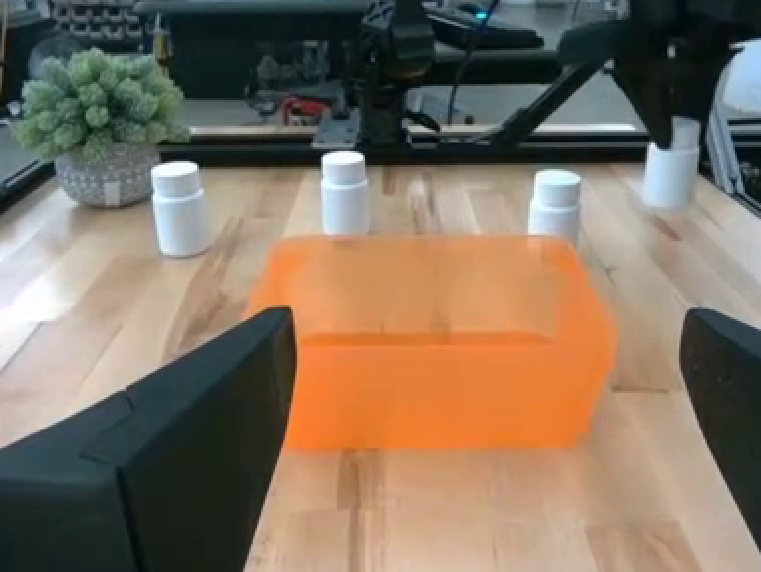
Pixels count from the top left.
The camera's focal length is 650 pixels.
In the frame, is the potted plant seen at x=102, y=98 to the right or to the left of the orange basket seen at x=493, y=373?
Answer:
Left.
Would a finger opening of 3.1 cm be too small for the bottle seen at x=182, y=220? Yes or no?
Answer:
Yes.
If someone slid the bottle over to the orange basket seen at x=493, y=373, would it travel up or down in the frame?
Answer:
Down.
